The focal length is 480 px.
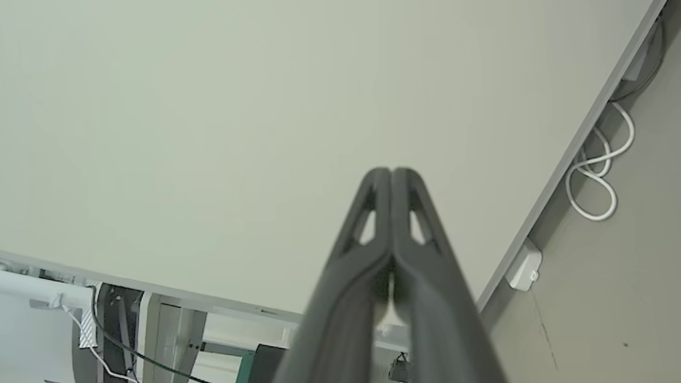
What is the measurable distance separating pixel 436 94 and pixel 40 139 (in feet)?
2.148

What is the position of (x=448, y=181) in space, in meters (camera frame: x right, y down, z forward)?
(0.191, -0.018, 0.833)

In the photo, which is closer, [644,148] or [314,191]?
[644,148]

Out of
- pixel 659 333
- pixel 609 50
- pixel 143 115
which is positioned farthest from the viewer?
pixel 143 115

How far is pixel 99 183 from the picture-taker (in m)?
0.870

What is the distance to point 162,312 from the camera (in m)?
1.093

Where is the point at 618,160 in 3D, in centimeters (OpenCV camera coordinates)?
(47.4, -5.1, 75.9)

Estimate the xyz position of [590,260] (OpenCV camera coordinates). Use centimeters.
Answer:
(42.8, 12.0, 78.0)

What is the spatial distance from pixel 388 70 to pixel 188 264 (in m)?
0.555

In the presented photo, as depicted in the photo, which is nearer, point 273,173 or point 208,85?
point 208,85

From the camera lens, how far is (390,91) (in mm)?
743

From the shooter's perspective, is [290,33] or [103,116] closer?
[290,33]

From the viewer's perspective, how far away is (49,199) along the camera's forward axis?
898 mm

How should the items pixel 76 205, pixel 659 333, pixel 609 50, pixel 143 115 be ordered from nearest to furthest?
pixel 659 333 → pixel 609 50 → pixel 143 115 → pixel 76 205

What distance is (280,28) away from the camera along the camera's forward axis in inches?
27.41

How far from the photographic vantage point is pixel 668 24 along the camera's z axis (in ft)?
2.273

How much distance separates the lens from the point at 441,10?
66.5cm

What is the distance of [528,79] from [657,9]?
21.4cm

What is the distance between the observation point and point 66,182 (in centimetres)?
87.4

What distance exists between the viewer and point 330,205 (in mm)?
876

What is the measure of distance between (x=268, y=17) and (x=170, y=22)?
14.1 cm

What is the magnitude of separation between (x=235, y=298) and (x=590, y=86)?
31.17 inches

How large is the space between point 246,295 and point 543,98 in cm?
69.4
